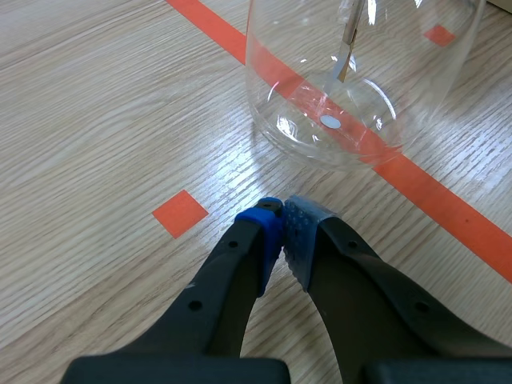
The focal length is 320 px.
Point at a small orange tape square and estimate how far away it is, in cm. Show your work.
Pixel: (182, 212)
Opposite edges: (164, 226), (195, 200)
Size in the image = sqrt((195 - 164)^2 + (226 - 200)^2) = 40 px
Actual size ≈ 2.0 cm
Depth = focal length * actual size / size in the image = 320 * 2.0 / 40 = 16.0 cm
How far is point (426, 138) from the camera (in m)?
0.174
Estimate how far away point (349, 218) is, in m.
0.151
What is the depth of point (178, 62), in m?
0.209
